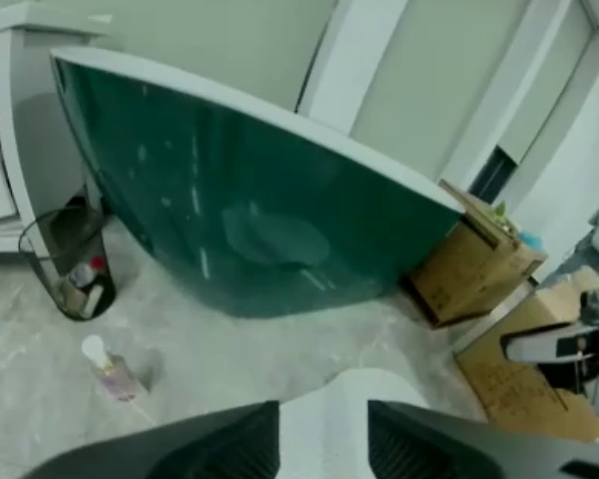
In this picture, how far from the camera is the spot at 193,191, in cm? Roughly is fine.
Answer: The spot at 193,191 sits about 35 cm away.
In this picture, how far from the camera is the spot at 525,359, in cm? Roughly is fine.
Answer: The spot at 525,359 sits about 14 cm away.
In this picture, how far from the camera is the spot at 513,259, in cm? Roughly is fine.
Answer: The spot at 513,259 sits about 64 cm away.
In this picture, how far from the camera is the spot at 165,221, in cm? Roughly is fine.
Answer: The spot at 165,221 sits about 40 cm away.
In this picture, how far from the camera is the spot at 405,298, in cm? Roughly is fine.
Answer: The spot at 405,298 sits about 102 cm away.
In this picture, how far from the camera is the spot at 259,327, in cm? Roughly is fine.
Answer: The spot at 259,327 sits about 69 cm away.
